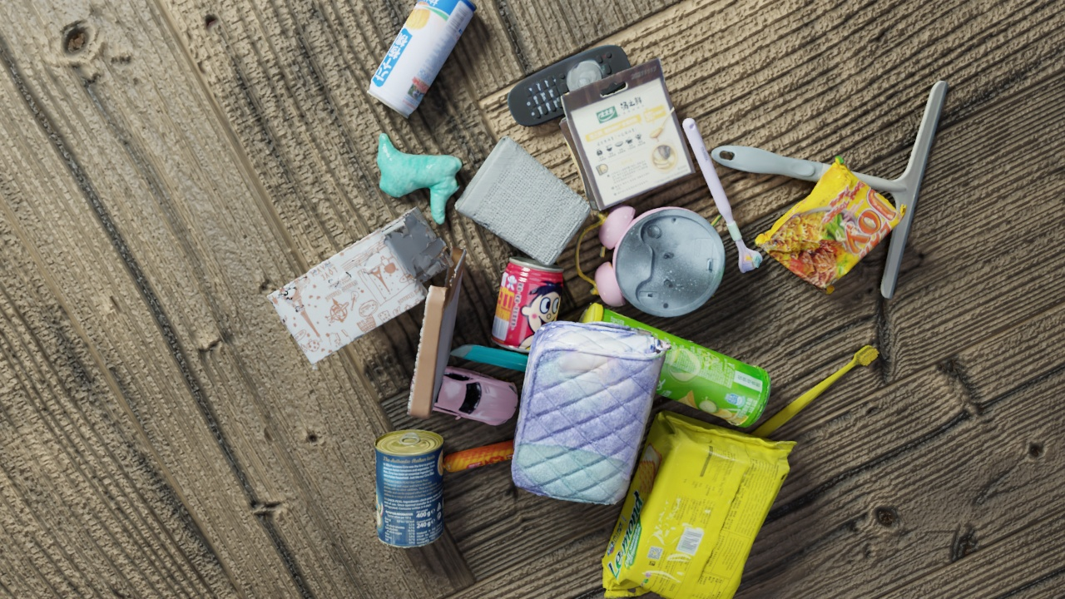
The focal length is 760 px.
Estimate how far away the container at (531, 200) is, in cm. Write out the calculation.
Edge pixels: (477, 171), (573, 237)
Actual size across the view ≈ 12.2 cm
Size in the image = √((573 - 477)² + (237 - 171)²) = 116 px
Distance = focal length × actual size / size in the image = 760 × 12.2 / 116 = 79.9 cm
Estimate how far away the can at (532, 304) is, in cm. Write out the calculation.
Edge pixels: (536, 260), (518, 352)
Actual size across the view ≈ 10.1 cm
Size in the image = √((536 - 518)² + (352 - 260)²) = 94 px
Distance = focal length × actual size / size in the image = 760 × 10.1 / 94 = 81.7 cm
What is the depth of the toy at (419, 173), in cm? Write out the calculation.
Edge pixels: (376, 160), (458, 187)
Actual size across the view ≈ 9.2 cm
Size in the image = √((458 - 376)² + (187 - 160)²) = 86 px
Distance = focal length × actual size / size in the image = 760 × 9.2 / 86 = 81.3 cm
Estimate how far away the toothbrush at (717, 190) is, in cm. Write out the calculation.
Edge pixels: (692, 118), (753, 269)
Actual size across the view ≈ 17.6 cm
Size in the image = √((753 - 692)² + (269 - 118)²) = 163 px
Distance = focal length × actual size / size in the image = 760 × 17.6 / 163 = 82.1 cm
